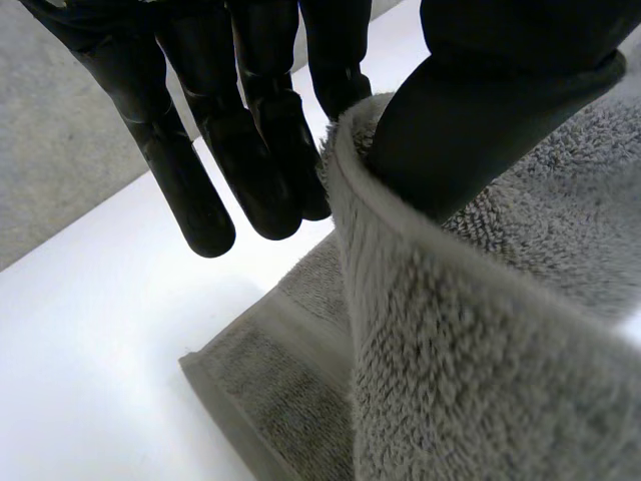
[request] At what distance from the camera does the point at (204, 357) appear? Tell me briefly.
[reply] Depth: 0.322 m.
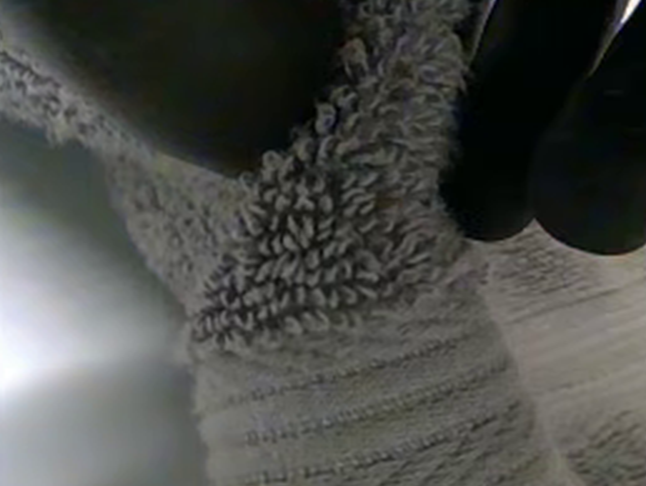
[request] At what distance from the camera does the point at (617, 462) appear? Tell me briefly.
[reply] Depth: 0.206 m.
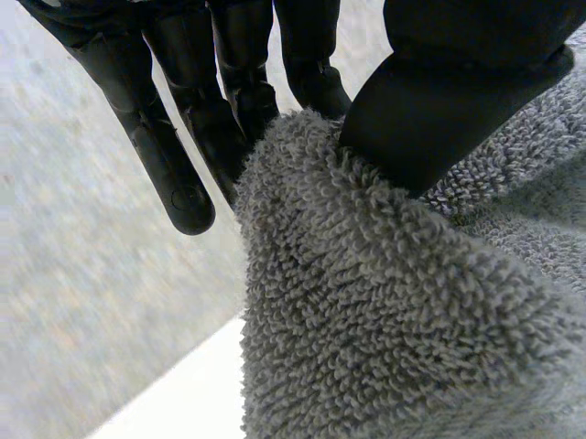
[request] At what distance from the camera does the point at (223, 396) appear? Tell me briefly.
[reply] Depth: 0.479 m.
